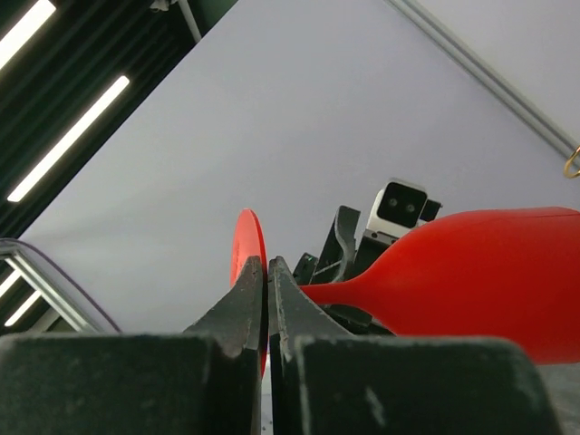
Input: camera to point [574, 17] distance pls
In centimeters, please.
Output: 64.9 centimeters.
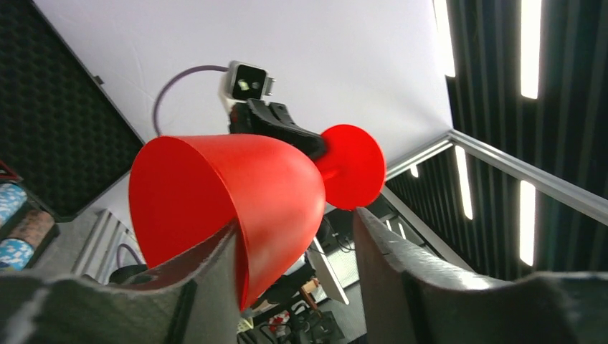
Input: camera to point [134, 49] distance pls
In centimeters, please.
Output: 60.5 centimeters.
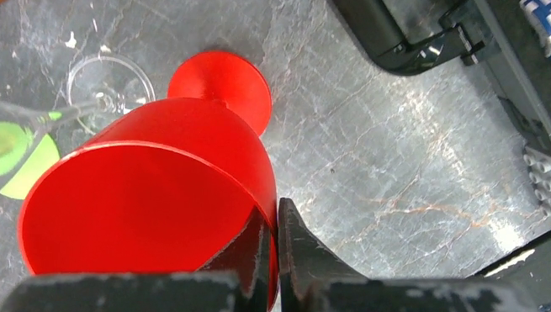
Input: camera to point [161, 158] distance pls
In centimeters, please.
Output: 16.1 centimeters.
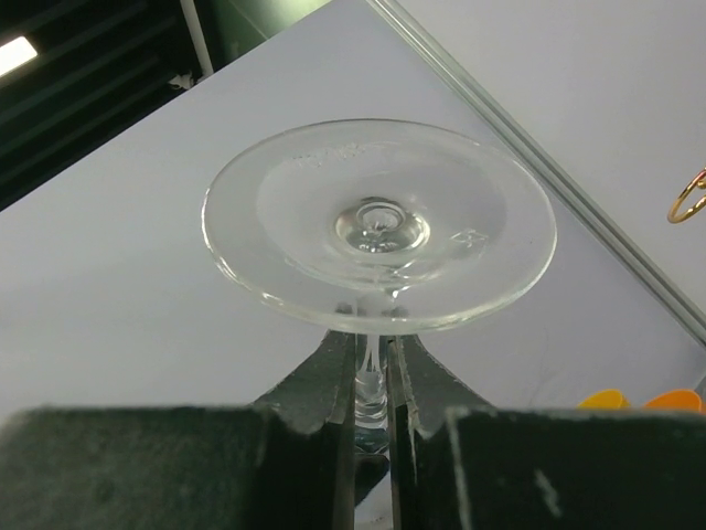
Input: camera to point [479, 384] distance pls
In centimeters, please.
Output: 75.4 centimeters.
